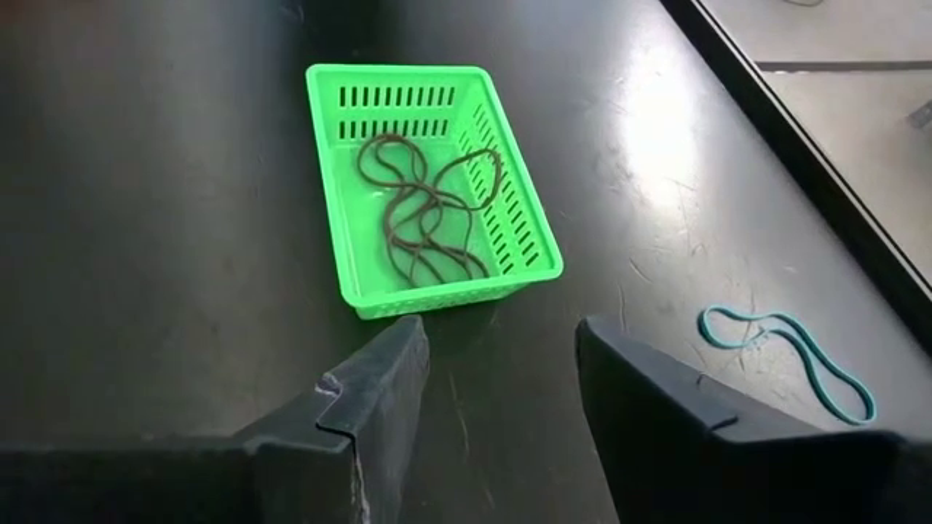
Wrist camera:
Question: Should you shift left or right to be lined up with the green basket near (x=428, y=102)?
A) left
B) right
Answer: A

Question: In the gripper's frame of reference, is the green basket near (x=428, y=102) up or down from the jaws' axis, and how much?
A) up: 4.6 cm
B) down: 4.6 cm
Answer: A

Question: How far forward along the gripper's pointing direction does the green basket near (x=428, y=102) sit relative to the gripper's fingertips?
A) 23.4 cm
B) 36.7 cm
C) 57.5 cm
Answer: A

